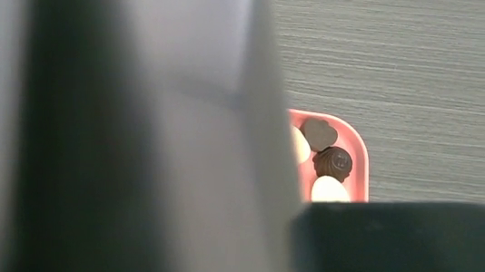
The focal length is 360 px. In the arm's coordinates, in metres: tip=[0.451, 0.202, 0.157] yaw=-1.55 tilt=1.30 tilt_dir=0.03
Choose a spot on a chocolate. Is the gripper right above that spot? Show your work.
Chocolate: at (332, 162)
Going straight down, the gripper lands at: (200, 203)
Gap right in the image ≈ 0.100 m
Gap up in the image ≈ 0.027 m
Image right, in the arm's axes = (cos(yaw), sin(yaw)) = (cos(-1.55), sin(-1.55)) = (0.021, -1.000)
Image up, in the arm's axes = (-sin(yaw), cos(yaw)) = (1.000, 0.021)
Move = gap right · image right + gap up · image up = 0.100 · (0.021, -1.000) + 0.027 · (1.000, 0.021) = (0.029, -0.099) m
Goal = tip + move = (0.451, 0.202) + (0.029, -0.099) = (0.480, 0.103) m
Length of the move = √(0.029² + (-0.099)²) = 0.103 m
Lined up (within 0.02 m)? 0.103 ≥ 0.02, so no
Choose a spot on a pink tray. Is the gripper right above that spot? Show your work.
Pink tray: at (356, 183)
Going straight down, the gripper lands at: (200, 203)
Gap right in the image ≈ 0.119 m
Gap up in the image ≈ 0.014 m
Image right, in the arm's axes = (cos(yaw), sin(yaw)) = (cos(-1.55), sin(-1.55)) = (0.021, -1.000)
Image up, in the arm's axes = (-sin(yaw), cos(yaw)) = (1.000, 0.021)
Move = gap right · image right + gap up · image up = 0.119 · (0.021, -1.000) + 0.014 · (1.000, 0.021) = (0.016, -0.119) m
Goal = tip + move = (0.451, 0.202) + (0.016, -0.119) = (0.467, 0.083) m
Length of the move = √(0.016² + (-0.119)²) = 0.120 m
Lined up (within 0.02 m)? 0.120 ≥ 0.02, so no
